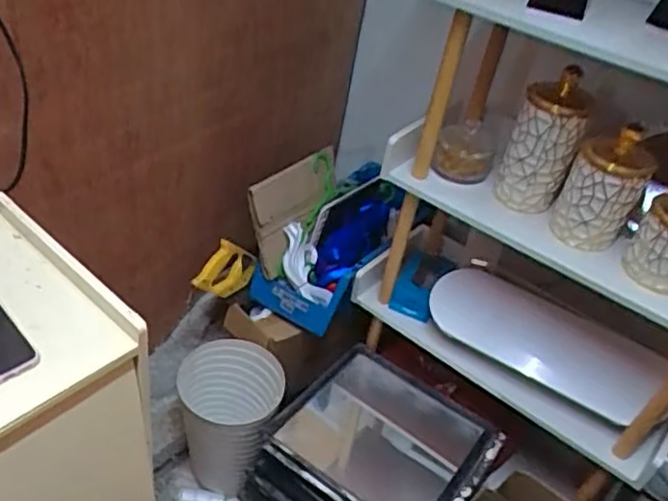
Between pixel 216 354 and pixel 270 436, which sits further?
pixel 216 354

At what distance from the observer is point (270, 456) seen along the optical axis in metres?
1.247

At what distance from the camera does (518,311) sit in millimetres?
1423

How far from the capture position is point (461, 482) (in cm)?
121.2

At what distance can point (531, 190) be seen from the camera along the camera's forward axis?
3.752 feet

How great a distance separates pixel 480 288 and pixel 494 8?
552 millimetres

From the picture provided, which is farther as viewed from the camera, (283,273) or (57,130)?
(283,273)

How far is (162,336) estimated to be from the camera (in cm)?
155.4

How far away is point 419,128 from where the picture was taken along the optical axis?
117.7 centimetres

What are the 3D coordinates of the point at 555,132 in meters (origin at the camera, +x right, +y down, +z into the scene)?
(0.349, -0.187, 1.066)

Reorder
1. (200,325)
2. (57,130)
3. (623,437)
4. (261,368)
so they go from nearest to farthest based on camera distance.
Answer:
(57,130) → (623,437) → (261,368) → (200,325)

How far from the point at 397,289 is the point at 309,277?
0.662ft

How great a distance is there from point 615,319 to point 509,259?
263 mm

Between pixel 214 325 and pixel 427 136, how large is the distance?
2.382 feet

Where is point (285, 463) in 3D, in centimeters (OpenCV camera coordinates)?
(-9.4, 41.6, 123.1)

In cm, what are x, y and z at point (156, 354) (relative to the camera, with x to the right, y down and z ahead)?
(-44.7, 26.2, 156.7)

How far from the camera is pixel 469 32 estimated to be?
1.187 meters

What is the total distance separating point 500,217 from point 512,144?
5.39 inches

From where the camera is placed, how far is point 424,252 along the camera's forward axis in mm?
1530

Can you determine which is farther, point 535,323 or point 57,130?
point 535,323

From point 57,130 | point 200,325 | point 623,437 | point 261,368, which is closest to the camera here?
point 57,130

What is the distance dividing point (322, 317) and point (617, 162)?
0.640m

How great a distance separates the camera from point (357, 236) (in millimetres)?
1577
